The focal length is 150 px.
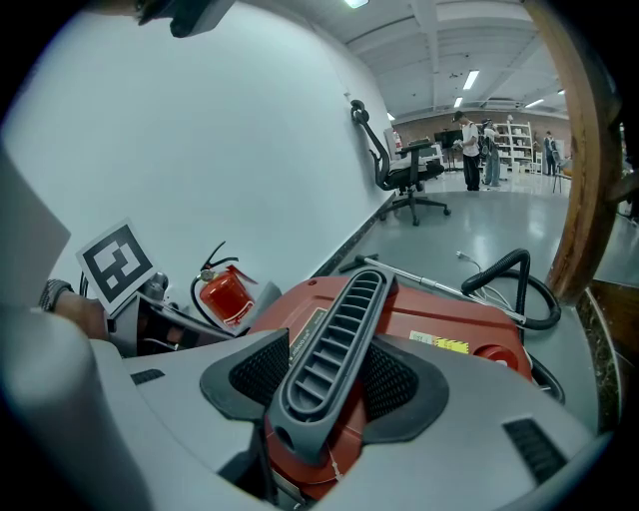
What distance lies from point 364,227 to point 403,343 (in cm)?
128.7

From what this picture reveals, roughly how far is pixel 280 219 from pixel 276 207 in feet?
0.18

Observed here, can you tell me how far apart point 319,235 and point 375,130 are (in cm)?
177.2

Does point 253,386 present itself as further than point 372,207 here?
No

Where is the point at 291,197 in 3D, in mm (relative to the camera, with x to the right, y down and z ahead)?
(-146, -287, 684)

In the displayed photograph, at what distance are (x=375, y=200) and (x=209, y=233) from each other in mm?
1500

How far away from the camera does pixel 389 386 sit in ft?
0.21

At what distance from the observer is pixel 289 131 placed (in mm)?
630

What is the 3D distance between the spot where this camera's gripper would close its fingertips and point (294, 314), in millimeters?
44

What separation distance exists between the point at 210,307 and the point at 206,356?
0.43 meters

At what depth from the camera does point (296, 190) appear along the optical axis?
0.70m

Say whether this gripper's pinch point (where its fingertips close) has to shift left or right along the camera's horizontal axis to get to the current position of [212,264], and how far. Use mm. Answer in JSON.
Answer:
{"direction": "left", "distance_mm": 306}

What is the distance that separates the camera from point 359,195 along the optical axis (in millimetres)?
1205

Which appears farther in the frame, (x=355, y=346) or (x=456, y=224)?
(x=456, y=224)

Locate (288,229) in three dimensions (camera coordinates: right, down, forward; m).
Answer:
(-0.157, -0.131, 0.688)

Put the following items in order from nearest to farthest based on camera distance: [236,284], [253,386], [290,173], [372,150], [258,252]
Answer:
[253,386], [236,284], [258,252], [290,173], [372,150]

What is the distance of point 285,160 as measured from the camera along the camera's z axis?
0.64m

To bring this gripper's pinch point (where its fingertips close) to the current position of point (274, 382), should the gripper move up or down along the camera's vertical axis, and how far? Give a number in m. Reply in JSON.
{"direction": "down", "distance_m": 0.027}

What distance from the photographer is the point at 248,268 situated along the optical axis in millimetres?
555

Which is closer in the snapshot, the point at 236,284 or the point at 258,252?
the point at 236,284

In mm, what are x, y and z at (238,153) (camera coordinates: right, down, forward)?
(-323, -403, 473)

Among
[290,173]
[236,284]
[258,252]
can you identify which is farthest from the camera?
[290,173]

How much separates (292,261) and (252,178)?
0.41 m

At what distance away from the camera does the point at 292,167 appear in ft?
2.21

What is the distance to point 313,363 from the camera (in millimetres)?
81

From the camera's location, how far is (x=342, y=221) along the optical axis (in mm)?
1030

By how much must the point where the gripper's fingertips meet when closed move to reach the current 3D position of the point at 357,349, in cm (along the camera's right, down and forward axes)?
(2.8, 0.2, -2.7)
